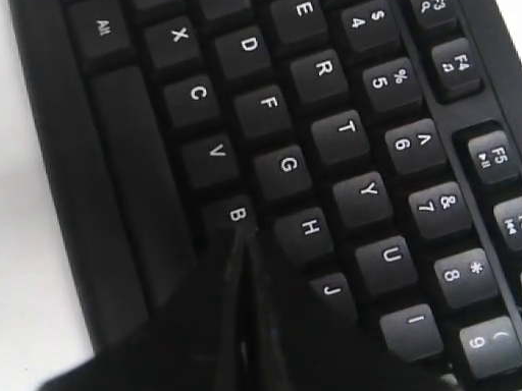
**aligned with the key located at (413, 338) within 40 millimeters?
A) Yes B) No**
B

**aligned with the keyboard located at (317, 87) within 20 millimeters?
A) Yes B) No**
B

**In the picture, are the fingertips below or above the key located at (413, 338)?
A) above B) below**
A

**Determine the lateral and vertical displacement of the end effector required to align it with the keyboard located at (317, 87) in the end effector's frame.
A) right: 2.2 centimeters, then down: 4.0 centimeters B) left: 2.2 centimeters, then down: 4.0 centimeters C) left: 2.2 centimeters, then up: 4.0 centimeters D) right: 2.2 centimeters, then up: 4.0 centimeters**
D

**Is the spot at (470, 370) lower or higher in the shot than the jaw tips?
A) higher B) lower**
B

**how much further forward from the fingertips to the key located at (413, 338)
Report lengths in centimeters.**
0.9 centimeters.

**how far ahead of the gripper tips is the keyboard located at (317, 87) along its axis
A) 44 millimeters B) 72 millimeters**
A

